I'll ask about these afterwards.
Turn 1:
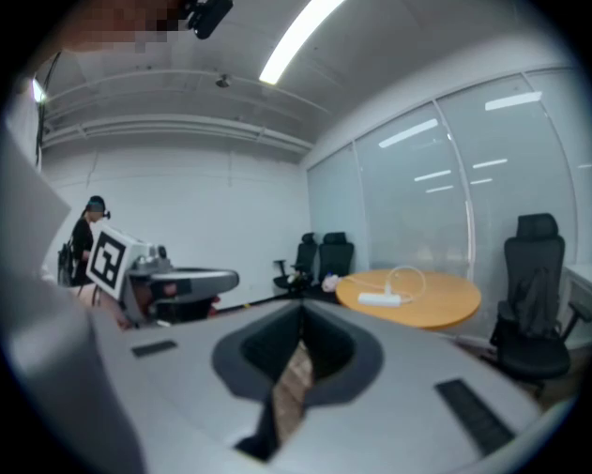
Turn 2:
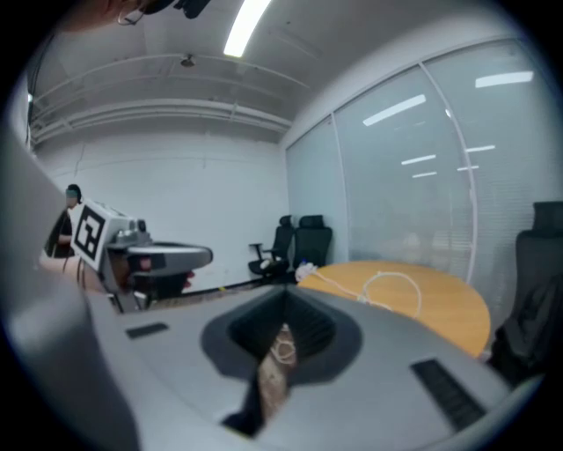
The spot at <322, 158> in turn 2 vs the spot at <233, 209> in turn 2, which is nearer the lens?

The spot at <322, 158> in turn 2 is the nearer one.

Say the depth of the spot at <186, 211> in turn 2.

It's roughly 1.66 metres from the lens.

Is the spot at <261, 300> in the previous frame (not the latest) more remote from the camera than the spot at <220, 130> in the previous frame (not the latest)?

Yes

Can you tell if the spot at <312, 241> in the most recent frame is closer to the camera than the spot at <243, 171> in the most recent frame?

Yes

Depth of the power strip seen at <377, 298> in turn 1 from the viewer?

0.65 metres, roughly.

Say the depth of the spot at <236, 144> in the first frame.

Maybe 2.08 metres.

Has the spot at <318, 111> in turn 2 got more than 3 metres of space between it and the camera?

No

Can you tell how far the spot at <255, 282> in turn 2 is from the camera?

The spot at <255, 282> in turn 2 sits about 2.15 metres away.

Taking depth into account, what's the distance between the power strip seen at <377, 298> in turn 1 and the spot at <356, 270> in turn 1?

About 1.18 metres, straight-line.

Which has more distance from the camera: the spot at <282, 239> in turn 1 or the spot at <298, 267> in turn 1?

The spot at <282, 239> in turn 1 lies farther out.

